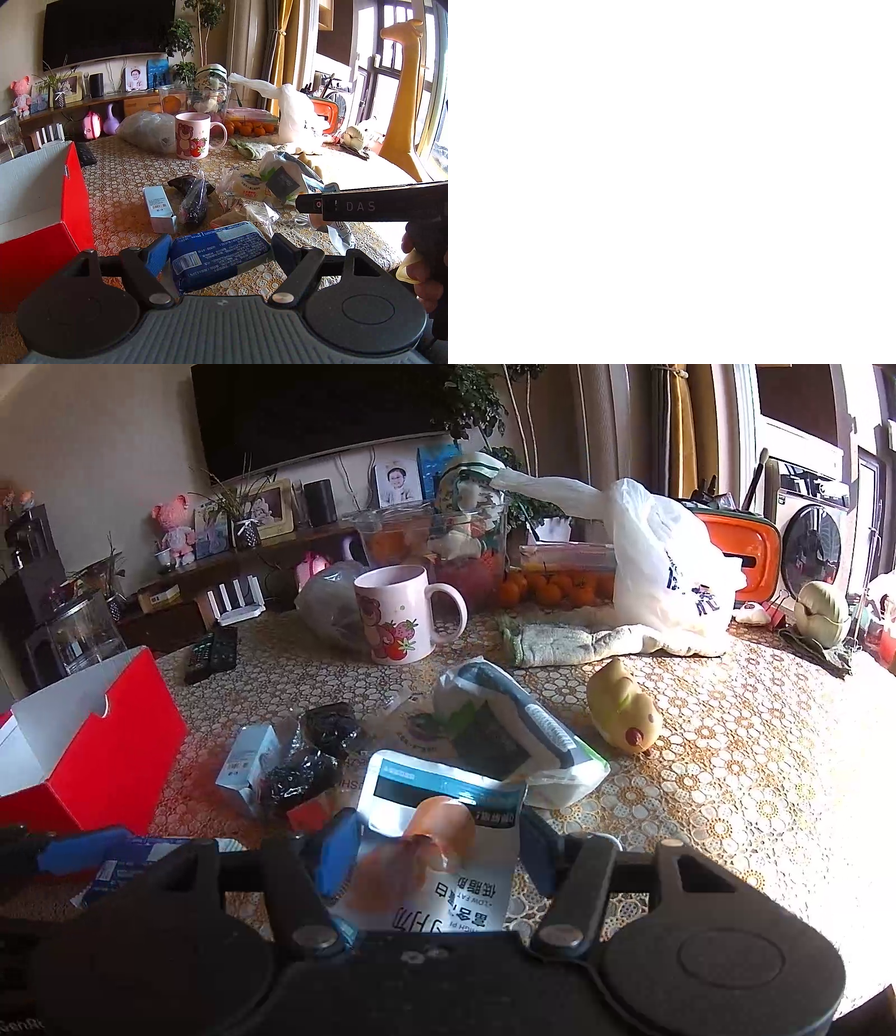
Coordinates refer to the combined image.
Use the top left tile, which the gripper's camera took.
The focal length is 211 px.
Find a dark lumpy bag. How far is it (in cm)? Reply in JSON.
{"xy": [193, 203], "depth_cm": 27.4}
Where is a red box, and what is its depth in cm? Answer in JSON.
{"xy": [42, 213], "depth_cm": 27.0}
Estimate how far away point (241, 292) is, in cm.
21.0
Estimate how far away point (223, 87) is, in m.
0.581
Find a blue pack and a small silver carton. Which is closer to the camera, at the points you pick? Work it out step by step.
Blue pack: pixel (219, 257), depth ≈ 13.3 cm
Small silver carton: pixel (159, 209), depth ≈ 27.4 cm
Compare the depths: 13.3 < 27.4
Closer: blue pack
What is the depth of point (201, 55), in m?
1.564
